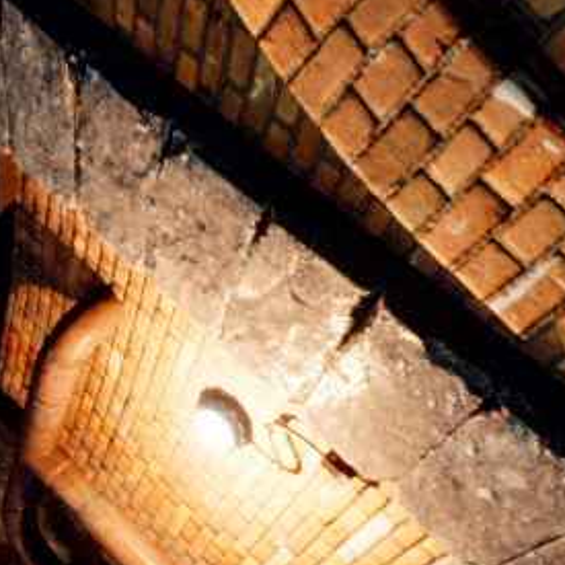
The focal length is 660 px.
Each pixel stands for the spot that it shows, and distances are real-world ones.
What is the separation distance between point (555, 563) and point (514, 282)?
0.86m

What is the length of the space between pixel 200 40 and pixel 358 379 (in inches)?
42.0

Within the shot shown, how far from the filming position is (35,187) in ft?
10.0

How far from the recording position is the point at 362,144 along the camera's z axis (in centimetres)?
161

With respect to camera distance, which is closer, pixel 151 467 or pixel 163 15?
pixel 163 15

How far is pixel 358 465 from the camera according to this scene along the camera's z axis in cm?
219

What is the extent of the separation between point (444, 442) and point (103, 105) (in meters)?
1.44

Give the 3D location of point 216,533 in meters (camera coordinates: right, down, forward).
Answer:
(-0.35, 1.33, 3.29)

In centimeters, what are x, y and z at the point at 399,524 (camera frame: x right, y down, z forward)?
(45, 95, 252)

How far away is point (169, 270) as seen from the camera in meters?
2.35

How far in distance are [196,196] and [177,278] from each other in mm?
391

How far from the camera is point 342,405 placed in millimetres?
2094

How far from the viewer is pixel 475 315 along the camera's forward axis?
186 centimetres

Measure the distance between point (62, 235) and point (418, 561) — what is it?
2.13 meters

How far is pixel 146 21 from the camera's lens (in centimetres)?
211

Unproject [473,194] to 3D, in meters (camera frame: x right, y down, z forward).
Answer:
(0.38, -0.17, 1.50)

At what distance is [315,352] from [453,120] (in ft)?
2.73

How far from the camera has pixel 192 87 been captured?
2.13 metres

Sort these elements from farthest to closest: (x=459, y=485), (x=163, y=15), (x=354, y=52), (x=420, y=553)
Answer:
(x=420, y=553), (x=163, y=15), (x=459, y=485), (x=354, y=52)

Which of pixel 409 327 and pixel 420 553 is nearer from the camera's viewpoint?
pixel 409 327

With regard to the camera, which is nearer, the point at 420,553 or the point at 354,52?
the point at 354,52

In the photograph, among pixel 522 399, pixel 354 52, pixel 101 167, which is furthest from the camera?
pixel 101 167

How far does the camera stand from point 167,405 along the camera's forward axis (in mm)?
3144
